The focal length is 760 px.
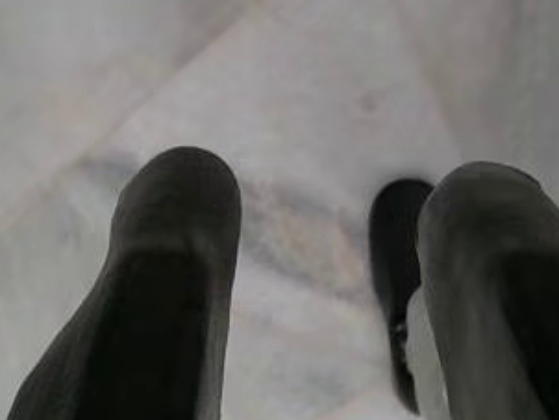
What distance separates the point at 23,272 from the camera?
697 mm

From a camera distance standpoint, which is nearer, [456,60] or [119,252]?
[119,252]

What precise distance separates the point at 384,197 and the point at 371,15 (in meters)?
0.154

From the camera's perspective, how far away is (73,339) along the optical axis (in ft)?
0.226

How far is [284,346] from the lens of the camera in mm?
658

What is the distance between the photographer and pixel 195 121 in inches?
25.96

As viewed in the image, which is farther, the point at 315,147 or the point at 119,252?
the point at 315,147

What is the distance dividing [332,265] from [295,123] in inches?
4.97

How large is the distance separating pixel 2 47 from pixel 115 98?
122 millimetres

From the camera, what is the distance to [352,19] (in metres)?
0.631

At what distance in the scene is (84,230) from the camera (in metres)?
0.684

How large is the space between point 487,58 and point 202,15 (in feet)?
0.810

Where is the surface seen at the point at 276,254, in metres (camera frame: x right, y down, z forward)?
(-0.003, 0.038, 0.654)

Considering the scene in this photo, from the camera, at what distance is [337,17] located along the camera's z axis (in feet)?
2.078

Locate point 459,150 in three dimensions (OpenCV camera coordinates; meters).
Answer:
(0.150, -0.050, 0.624)

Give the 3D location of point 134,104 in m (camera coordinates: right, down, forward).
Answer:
(-0.131, -0.095, 0.668)

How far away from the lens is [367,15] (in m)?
0.629

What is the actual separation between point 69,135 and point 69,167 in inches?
1.13

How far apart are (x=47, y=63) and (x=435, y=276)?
2.118 ft

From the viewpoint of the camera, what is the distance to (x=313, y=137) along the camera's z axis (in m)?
0.643
